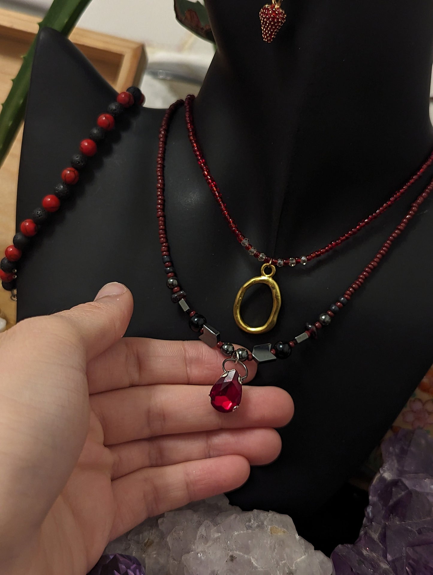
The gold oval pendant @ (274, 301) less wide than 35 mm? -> Yes.
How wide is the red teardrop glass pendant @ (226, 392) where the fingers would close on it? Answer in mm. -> 11 mm.
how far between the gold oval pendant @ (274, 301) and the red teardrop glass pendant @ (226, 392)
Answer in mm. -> 38 mm.
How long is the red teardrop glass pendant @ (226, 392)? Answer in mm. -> 16 mm.
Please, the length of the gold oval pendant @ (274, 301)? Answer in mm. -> 27 mm.
